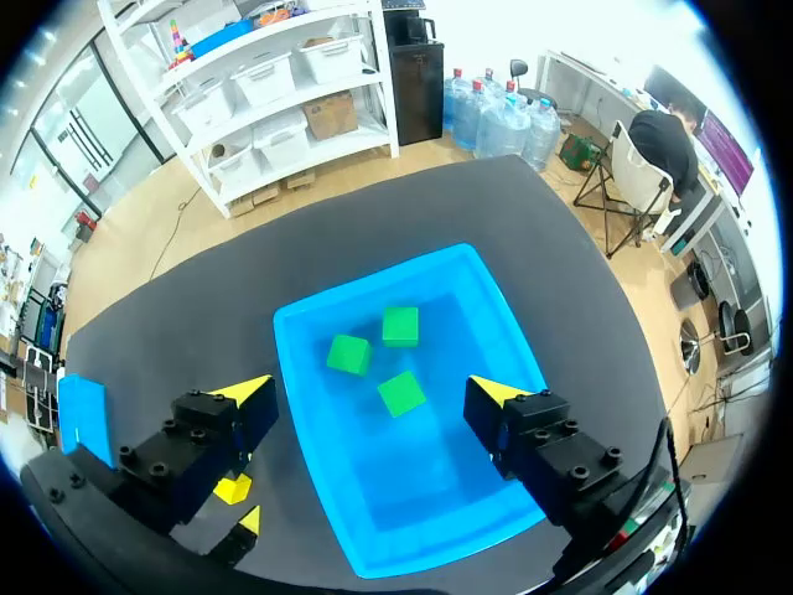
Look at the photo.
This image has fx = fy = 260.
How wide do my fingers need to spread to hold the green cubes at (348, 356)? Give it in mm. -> approx. 34mm
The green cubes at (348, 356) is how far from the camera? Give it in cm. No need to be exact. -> approx. 21cm
